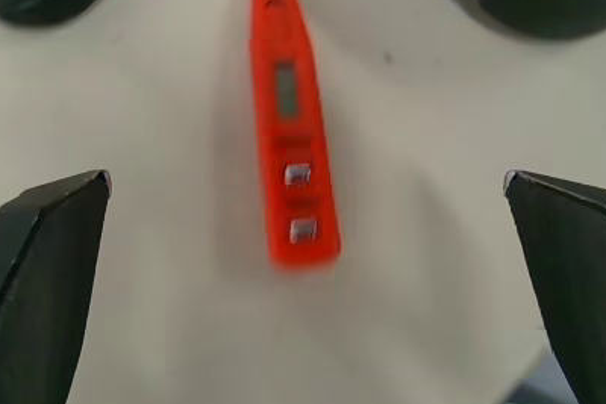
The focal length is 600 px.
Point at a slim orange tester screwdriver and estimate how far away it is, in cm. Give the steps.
Pixel: (290, 133)
Edge pixels: (254, 76), (314, 69)
Size in pixels = √((314 − 254)² + (76 − 69)²) = 60 px
True size ≈ 1.6 cm
Depth = focal length × true size / size in pixels = 600 × 1.6 / 60 = 16.0 cm
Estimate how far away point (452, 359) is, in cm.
14.0
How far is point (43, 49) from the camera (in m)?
0.166
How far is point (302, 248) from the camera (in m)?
0.140
